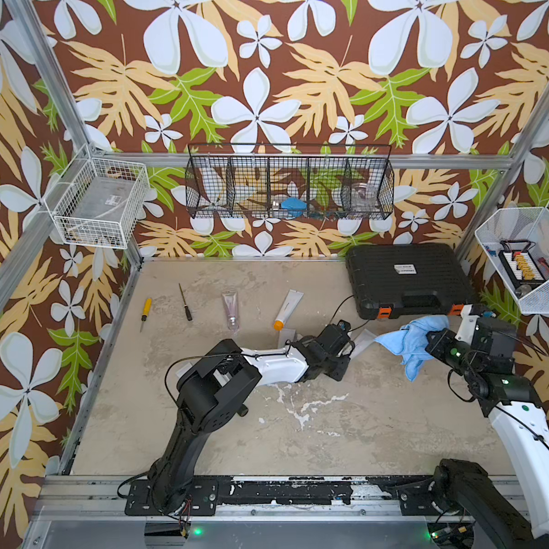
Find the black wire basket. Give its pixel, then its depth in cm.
(231, 181), 99.4 cm
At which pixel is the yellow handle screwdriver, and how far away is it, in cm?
(148, 303), 109.5 cm
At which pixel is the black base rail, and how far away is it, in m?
(415, 495), 0.757 m
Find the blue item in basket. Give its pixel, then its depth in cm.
(294, 206), 96.3 cm
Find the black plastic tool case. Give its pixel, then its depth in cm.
(393, 280), 110.2 cm
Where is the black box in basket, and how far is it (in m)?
(519, 264), 0.846 m
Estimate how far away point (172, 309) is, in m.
1.094
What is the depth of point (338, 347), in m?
0.770
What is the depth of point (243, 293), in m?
1.139
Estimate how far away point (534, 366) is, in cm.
89.1
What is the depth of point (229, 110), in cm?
86.1
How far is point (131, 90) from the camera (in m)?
0.826
